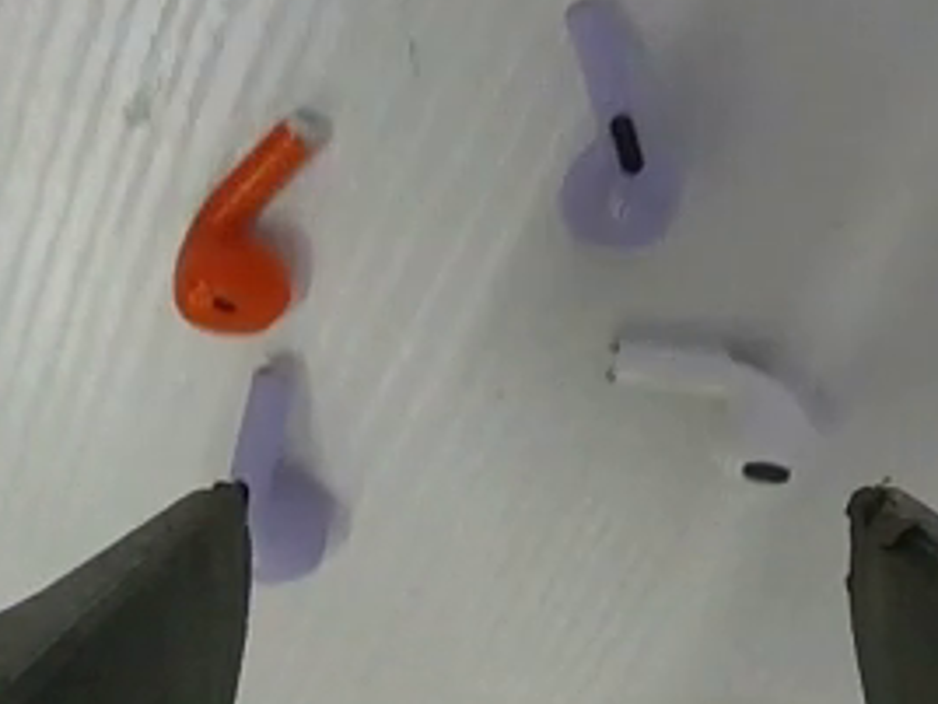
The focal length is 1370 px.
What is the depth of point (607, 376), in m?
0.201
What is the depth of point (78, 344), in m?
0.205
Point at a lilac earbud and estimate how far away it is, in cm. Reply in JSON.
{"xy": [621, 183], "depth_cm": 18.0}
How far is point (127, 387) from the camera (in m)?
0.207
